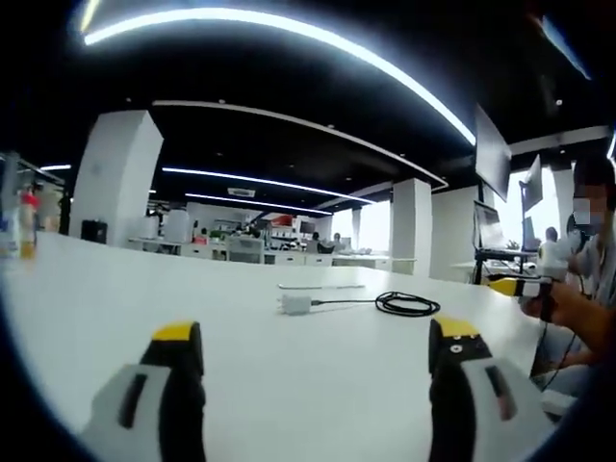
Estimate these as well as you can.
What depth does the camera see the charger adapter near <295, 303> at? Roughly 37.0cm.
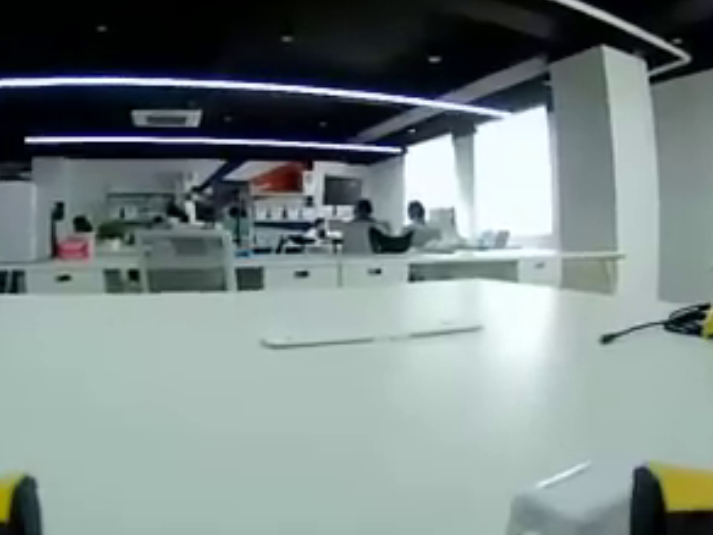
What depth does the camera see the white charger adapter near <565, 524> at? Roughly 14.6cm.
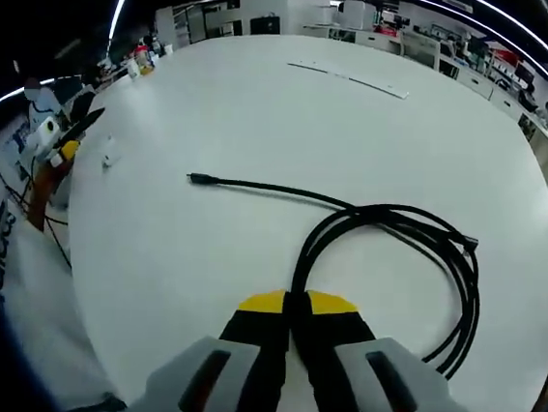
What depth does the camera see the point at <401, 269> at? Roughly 12.6cm.
